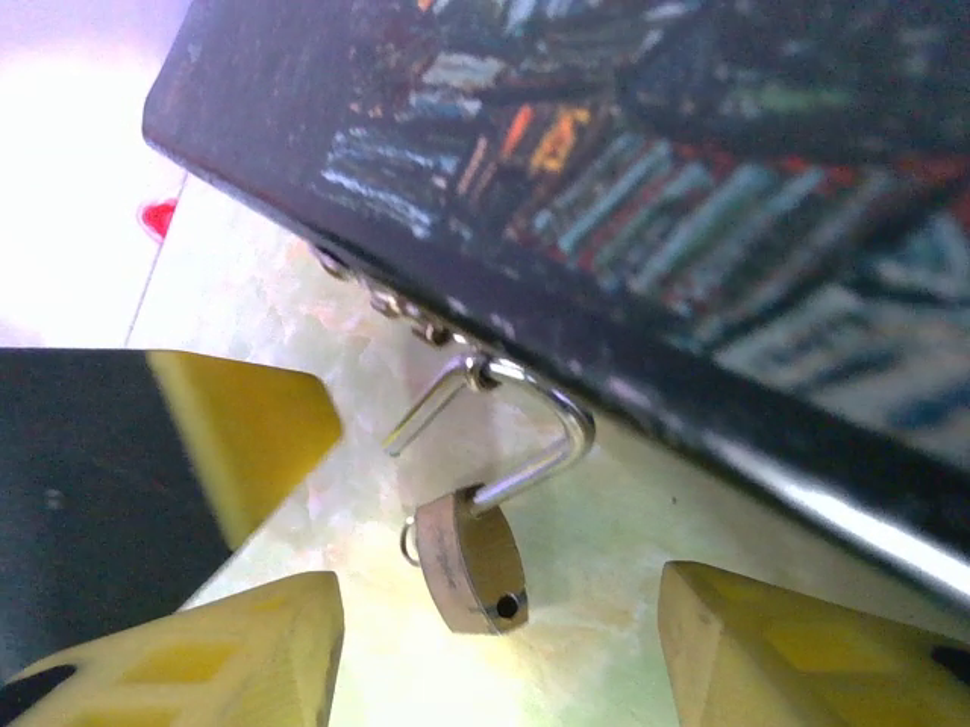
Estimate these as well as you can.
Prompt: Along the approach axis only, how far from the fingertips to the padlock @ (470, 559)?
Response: It's 1.1 inches.

